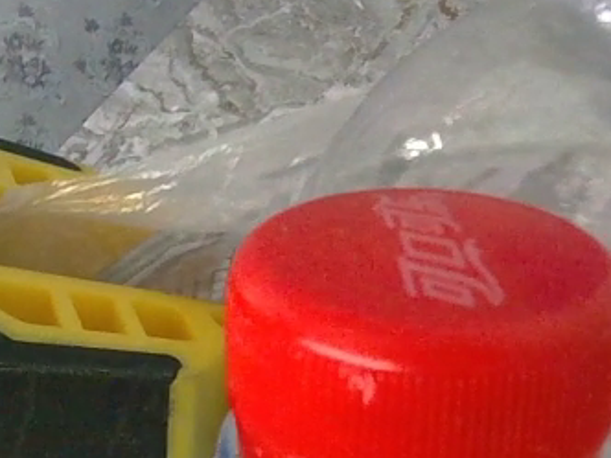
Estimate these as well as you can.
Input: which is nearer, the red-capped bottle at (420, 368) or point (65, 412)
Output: The red-capped bottle at (420, 368).
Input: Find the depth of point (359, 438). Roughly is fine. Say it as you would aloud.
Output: Six centimetres.
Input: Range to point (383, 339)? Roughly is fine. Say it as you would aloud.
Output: Six centimetres.
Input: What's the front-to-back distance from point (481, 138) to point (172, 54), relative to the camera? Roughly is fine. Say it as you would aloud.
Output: Forty-six centimetres.
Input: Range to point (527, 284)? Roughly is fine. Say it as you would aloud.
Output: Seven centimetres.
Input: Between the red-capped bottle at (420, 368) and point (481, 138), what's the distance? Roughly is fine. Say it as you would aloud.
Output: Eight centimetres.
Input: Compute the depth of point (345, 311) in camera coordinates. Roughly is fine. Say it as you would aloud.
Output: Seven centimetres.
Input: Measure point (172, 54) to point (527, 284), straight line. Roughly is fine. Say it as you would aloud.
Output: Fifty-six centimetres.
